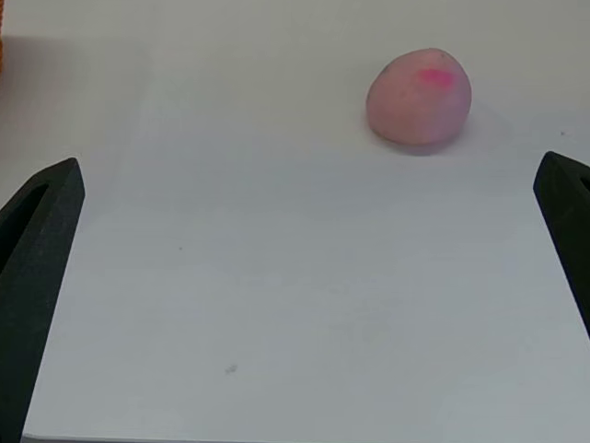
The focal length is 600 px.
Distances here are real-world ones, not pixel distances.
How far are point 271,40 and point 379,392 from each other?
0.26m

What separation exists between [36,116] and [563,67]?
0.36 m

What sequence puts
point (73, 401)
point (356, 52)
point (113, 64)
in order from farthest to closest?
point (356, 52)
point (113, 64)
point (73, 401)

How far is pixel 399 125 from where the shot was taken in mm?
340

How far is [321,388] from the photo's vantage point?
0.25 metres

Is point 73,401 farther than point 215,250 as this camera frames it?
No

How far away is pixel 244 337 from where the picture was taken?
0.844 ft

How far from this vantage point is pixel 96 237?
0.28 metres

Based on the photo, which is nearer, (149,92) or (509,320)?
(509,320)

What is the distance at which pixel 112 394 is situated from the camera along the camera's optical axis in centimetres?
22.9

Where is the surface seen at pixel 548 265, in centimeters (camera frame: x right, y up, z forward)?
(12.5, -2.2, 31.3)

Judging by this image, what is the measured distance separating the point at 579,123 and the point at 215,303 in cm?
27.1

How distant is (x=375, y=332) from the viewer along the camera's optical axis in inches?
10.65

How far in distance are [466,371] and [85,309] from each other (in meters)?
0.17

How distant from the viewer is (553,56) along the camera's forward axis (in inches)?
17.66

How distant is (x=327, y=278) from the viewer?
0.936ft

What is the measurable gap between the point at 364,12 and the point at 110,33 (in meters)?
0.19

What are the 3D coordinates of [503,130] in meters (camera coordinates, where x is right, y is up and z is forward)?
(0.127, 0.056, 0.381)

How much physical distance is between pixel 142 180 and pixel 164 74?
96 millimetres

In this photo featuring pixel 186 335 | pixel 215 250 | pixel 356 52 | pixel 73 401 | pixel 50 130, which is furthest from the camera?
pixel 356 52

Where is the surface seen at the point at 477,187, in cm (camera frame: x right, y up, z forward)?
(9.9, 1.9, 34.3)

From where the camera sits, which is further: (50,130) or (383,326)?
(50,130)

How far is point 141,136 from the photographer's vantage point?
32.9cm
